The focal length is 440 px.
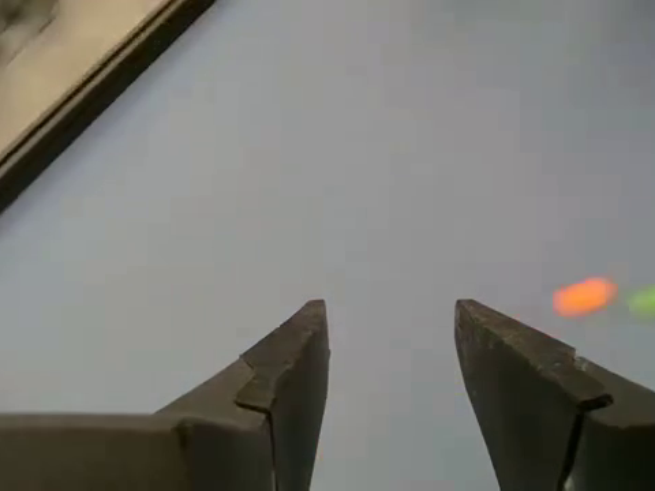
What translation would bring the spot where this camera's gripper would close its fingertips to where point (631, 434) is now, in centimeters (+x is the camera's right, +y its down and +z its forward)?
(1.8, 0.1, -6.3)

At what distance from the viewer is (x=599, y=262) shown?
8.64 inches

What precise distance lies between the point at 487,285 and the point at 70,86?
0.325 m

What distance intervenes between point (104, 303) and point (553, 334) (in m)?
0.245

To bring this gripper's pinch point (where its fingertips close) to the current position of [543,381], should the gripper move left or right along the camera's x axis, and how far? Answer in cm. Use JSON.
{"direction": "right", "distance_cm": 1.7}

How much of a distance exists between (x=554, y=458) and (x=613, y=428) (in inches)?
0.59

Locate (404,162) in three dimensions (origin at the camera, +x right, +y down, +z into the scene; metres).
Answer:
(0.048, -0.051, 0.270)

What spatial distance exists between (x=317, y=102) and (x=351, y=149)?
0.050 m

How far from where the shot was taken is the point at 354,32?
33.5cm

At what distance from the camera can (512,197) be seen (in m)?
0.246

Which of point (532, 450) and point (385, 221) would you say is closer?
point (532, 450)

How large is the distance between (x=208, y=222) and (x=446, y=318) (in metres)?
0.153

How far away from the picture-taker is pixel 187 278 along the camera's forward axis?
0.851 feet

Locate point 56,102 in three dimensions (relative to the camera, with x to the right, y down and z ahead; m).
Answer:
(-0.195, -0.103, 0.327)

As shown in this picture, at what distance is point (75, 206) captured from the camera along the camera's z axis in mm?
302

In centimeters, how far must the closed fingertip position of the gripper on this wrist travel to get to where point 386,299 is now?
12.4

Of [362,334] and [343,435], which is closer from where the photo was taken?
[343,435]

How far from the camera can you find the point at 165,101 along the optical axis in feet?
1.104

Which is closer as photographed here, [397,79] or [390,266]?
[390,266]

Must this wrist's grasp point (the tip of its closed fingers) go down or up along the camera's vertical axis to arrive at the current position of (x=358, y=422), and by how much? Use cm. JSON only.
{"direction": "down", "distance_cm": 6.3}

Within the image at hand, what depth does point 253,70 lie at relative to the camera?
335mm

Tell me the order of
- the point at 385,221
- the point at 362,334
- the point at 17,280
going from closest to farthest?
the point at 362,334 < the point at 385,221 < the point at 17,280

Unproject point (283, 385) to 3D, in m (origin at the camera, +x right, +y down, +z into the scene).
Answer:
(-0.007, 0.021, 0.068)

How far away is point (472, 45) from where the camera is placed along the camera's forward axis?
1.007ft

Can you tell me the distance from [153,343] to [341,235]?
0.391 feet

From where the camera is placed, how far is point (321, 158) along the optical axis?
0.931ft

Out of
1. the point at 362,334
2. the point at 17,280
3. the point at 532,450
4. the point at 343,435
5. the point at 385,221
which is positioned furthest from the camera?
the point at 17,280
